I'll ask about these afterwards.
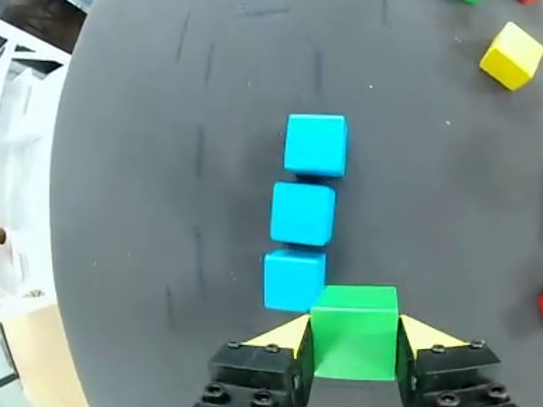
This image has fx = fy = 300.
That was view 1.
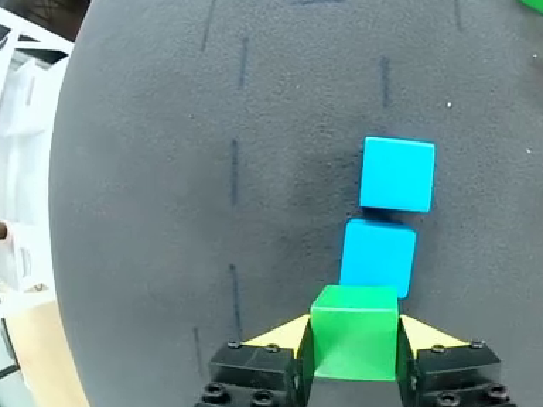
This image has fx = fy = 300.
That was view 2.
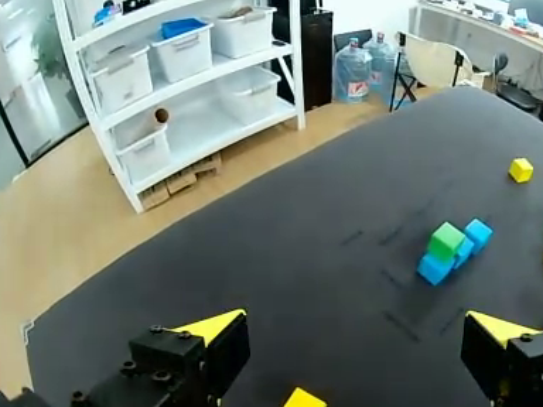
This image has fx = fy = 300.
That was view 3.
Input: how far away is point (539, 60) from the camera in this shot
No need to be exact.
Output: 162 centimetres.
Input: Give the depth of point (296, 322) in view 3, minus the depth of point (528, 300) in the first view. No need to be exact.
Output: 17 centimetres.
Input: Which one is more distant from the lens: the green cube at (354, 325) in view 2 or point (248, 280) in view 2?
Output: Point (248, 280) in view 2.
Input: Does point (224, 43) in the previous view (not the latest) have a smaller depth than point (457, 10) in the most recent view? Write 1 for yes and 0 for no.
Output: 1
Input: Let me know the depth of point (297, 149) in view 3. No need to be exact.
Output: 172 centimetres.
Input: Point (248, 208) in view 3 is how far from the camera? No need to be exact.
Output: 44 centimetres.
